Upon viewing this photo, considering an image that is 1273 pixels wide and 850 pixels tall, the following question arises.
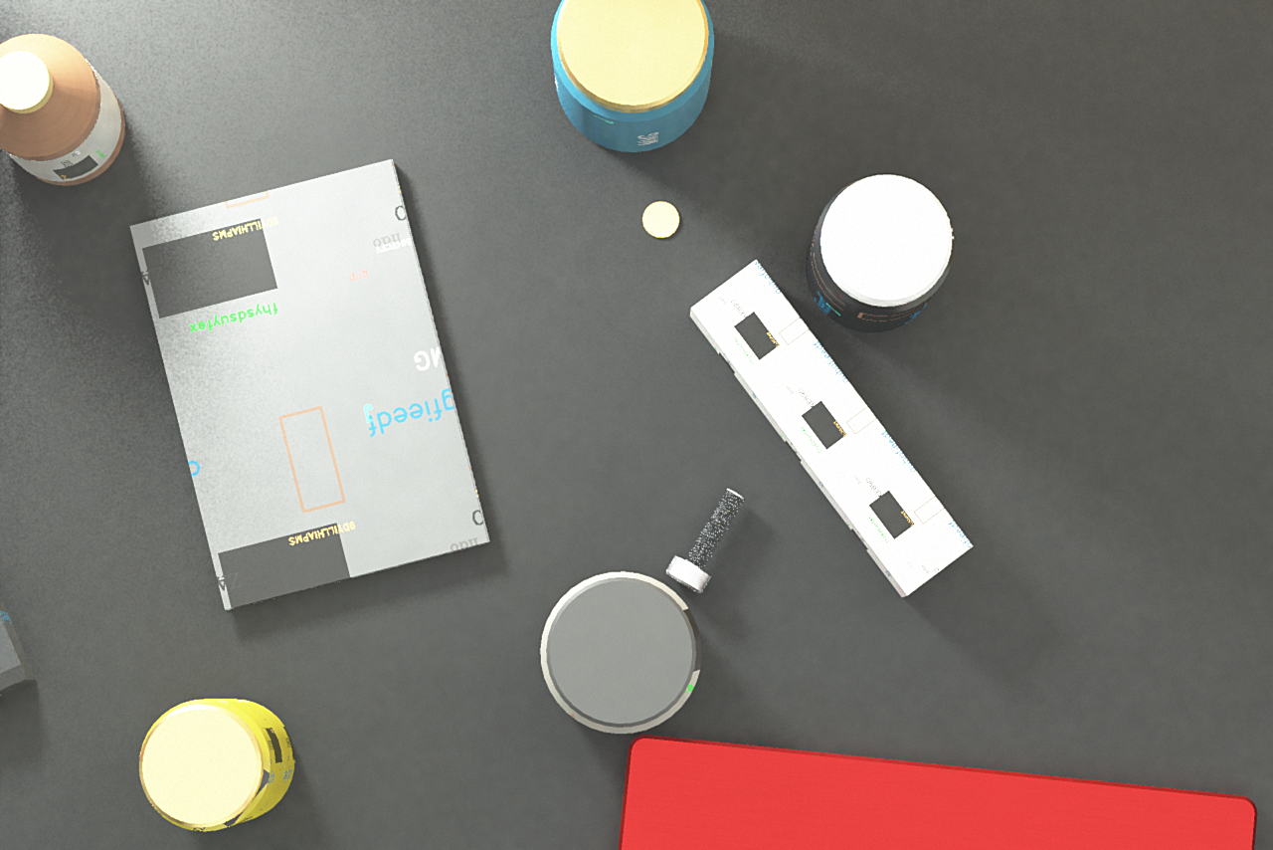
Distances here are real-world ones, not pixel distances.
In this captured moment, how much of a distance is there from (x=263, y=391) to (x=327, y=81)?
17.8cm

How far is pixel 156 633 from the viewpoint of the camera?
1830 millimetres

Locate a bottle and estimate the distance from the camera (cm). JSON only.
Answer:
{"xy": [57, 111], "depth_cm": 173.5}

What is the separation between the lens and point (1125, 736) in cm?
182.6

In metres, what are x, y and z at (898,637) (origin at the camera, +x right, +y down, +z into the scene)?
(0.144, 0.117, 1.831)

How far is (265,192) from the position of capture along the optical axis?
1837mm

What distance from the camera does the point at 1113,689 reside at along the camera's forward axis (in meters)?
1.828

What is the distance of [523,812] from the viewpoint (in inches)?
71.75

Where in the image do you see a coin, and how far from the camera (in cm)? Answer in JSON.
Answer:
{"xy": [660, 219], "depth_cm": 184.7}

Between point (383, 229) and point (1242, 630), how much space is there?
1.712ft

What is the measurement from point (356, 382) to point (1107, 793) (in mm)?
467

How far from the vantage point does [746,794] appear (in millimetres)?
1812

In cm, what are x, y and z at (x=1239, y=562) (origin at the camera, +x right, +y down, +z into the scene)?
(33.2, 7.6, 183.4)

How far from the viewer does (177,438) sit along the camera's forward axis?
6.033ft

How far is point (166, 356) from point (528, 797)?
12.32 inches

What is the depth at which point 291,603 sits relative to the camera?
1832mm
